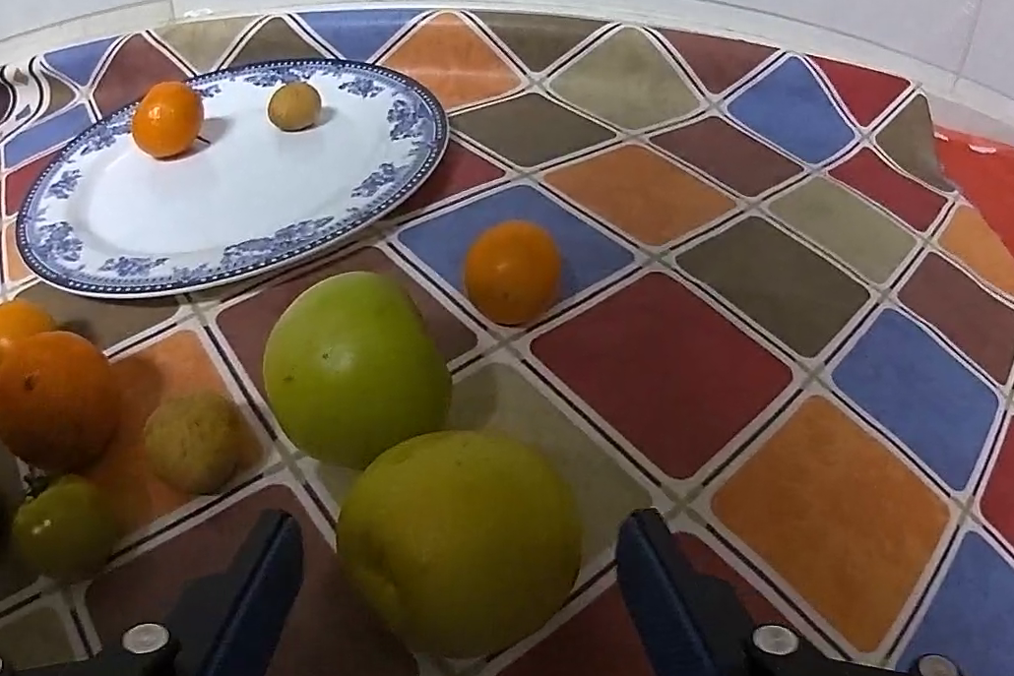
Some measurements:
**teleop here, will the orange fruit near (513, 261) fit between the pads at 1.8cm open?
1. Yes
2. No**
2

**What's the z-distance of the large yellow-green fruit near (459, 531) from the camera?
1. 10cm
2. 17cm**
1

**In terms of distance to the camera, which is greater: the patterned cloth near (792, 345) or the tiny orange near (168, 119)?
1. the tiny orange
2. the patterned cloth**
1

